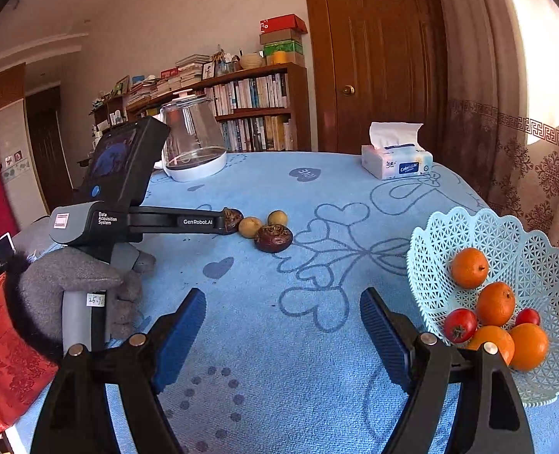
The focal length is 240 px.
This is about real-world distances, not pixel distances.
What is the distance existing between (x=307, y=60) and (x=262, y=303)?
147.9cm

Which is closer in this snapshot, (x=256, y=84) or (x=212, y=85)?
(x=256, y=84)

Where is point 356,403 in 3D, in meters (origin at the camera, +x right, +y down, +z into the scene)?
(0.050, 0.114, 0.116)

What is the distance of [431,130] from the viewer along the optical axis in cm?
108.0

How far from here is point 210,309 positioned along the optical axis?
0.199 metres

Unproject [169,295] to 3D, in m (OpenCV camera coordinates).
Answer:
(-0.112, 0.069, 0.215)

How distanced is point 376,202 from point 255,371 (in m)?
0.282

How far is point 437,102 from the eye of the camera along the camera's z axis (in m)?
0.984

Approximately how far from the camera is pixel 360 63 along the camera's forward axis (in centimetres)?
107.4

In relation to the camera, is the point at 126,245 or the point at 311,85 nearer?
the point at 126,245

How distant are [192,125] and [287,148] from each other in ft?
3.101

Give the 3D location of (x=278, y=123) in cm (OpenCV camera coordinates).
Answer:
(-0.8, -59.2, 127.0)

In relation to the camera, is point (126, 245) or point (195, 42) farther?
point (195, 42)

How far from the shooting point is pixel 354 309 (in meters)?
0.183

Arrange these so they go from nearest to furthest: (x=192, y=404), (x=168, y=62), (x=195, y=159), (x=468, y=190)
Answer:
(x=192, y=404) → (x=468, y=190) → (x=195, y=159) → (x=168, y=62)

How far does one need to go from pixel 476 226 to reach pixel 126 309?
13.84 inches

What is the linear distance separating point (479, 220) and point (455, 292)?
0.292 feet

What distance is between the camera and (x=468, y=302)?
160 mm

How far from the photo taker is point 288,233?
263 millimetres

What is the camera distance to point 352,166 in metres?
0.467

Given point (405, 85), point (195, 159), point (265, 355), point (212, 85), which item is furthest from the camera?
point (212, 85)

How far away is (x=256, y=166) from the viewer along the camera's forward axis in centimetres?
51.7

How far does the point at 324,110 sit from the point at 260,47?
57.6 cm
